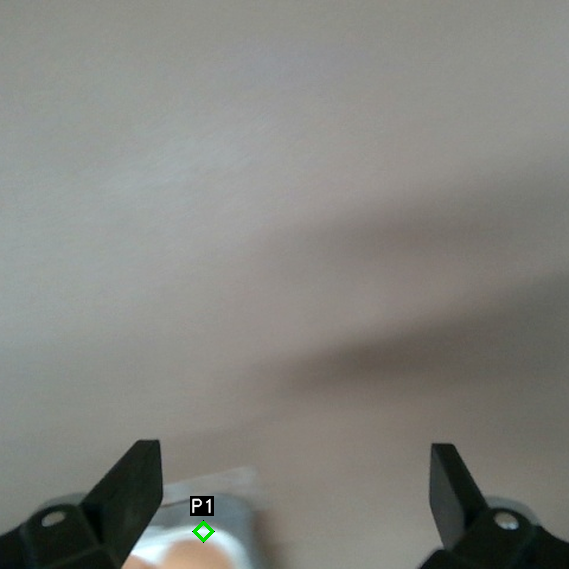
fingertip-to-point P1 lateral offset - Left 6cm
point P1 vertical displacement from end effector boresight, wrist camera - Down 8cm
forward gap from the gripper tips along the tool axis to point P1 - 8cm
